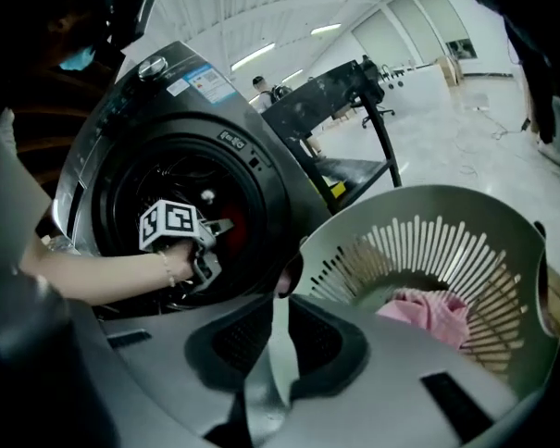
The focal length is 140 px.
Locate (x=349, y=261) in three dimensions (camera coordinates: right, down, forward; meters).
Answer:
(0.153, 0.083, 0.283)

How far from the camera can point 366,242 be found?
0.855 ft

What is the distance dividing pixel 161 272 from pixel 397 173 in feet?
3.439

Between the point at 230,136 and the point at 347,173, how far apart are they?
0.741 metres

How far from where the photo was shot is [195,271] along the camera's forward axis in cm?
22.7

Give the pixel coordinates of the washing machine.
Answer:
(168, 108)

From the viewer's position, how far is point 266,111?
0.374 meters

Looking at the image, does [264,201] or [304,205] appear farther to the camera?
[304,205]

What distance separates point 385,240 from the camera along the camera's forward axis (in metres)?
0.248

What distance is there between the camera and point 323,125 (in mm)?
3407

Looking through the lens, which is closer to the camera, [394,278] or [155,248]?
[155,248]

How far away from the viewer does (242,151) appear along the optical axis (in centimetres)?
27.2

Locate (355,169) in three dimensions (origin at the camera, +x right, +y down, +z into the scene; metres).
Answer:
(0.452, -0.324, 0.742)

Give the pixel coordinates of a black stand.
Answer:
(352,90)

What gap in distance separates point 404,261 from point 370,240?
0.134 meters

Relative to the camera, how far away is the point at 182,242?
21.6 centimetres

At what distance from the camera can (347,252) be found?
270 millimetres

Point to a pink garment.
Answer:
[426,314]

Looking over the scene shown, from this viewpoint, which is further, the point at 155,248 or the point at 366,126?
the point at 366,126

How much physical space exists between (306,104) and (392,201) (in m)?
0.430

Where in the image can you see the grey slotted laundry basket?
(444, 229)
